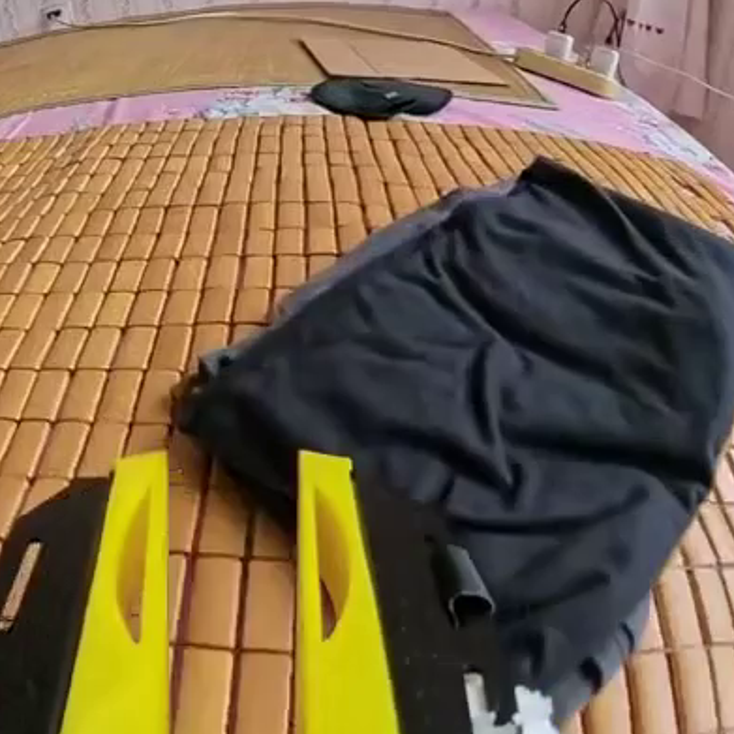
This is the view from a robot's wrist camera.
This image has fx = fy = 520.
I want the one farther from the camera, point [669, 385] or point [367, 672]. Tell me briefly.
The more distant is point [669, 385].
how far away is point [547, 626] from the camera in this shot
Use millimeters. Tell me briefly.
Roughly 188 mm from the viewpoint.
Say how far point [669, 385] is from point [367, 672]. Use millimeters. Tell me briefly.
Straight line: 305 mm.
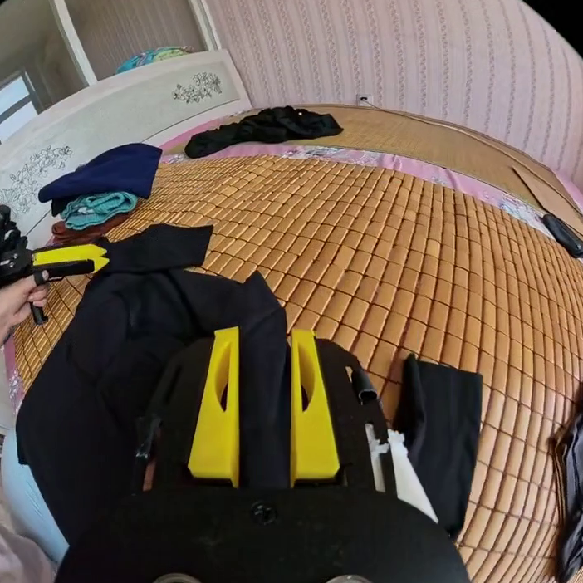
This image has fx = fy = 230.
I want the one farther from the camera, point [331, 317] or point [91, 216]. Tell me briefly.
The more distant is point [91, 216].
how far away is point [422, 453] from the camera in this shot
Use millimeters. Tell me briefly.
Roughly 173 mm from the viewpoint.
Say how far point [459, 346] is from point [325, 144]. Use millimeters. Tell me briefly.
Straight line: 773 mm.
